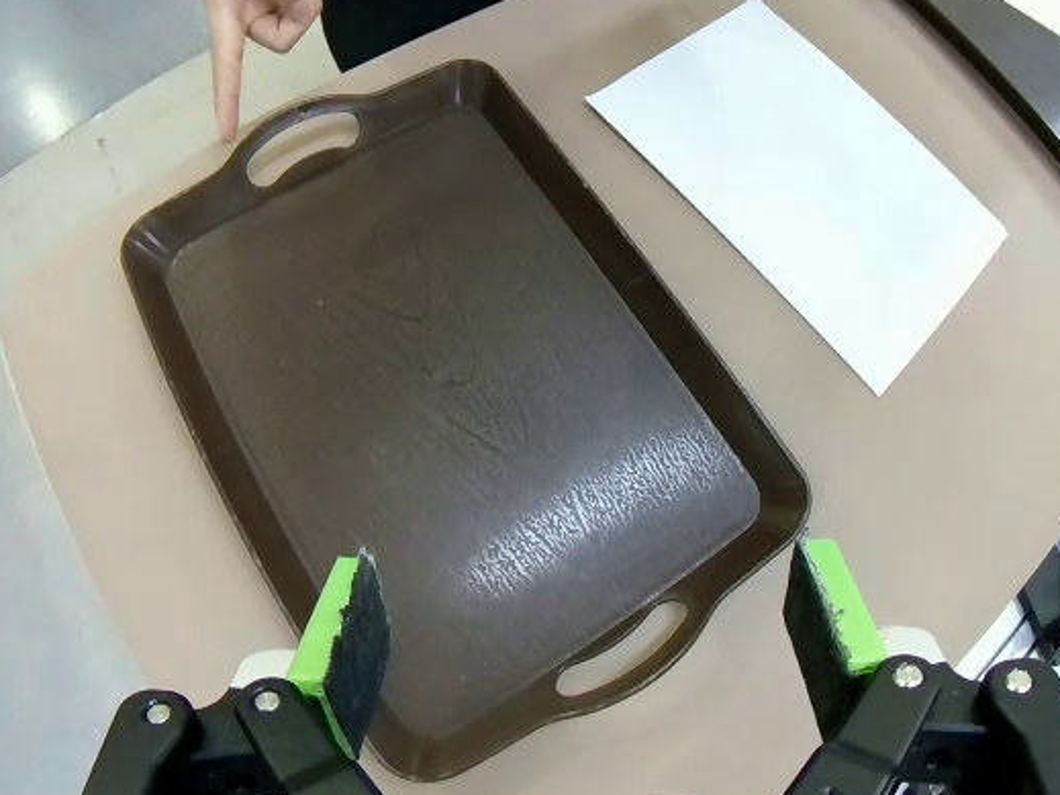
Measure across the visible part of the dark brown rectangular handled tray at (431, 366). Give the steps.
True size ≈ 28.9 cm
Edges: (246, 536), (652, 276)
Size in the image = √((652 − 246)² + (536 − 276)²) = 482 px
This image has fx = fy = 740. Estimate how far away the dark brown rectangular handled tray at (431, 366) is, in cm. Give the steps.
Distance = focal length × true size ÷ size in the image = 740 × 28.9 ÷ 482 = 44.4 cm
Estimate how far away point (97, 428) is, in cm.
39.6
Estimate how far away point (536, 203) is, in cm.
48.5
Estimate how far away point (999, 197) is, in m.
0.56
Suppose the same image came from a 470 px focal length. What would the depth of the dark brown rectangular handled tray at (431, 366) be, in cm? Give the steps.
Distance = focal length × true size ÷ size in the image = 470 × 28.9 ÷ 482 = 28.2 cm
